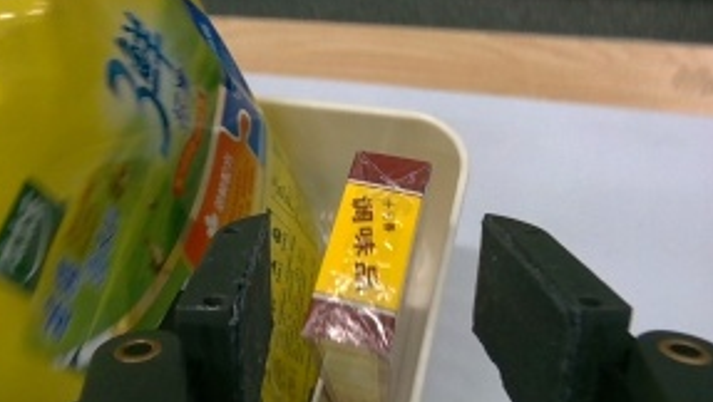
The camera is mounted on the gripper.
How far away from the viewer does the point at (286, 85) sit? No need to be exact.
~353 mm
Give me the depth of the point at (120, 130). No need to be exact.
~115 mm
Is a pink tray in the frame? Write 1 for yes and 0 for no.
0
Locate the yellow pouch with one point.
(55, 150)
